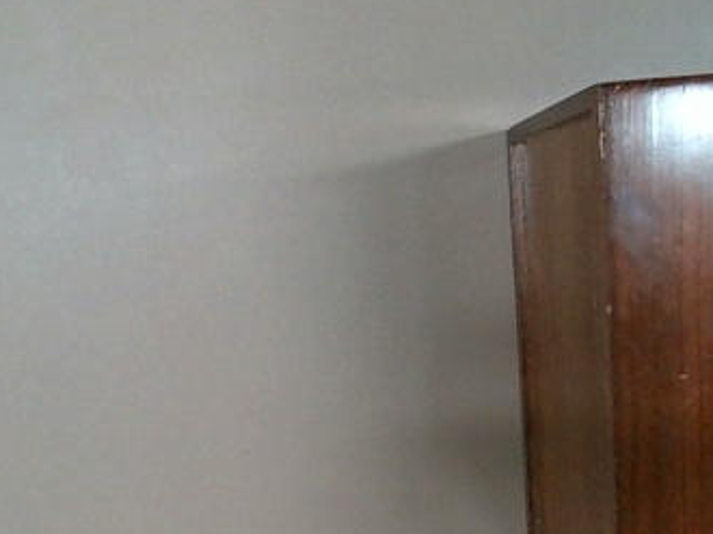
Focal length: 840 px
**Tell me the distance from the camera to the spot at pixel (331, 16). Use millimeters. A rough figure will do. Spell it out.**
six hundred twenty-nine millimetres

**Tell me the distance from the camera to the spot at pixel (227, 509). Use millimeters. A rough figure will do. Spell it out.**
six hundred forty-one millimetres

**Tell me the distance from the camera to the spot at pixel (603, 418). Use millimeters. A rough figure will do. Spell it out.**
four hundred fifty-one millimetres

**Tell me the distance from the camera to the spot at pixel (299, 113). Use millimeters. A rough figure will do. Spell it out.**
six hundred thirty-one millimetres

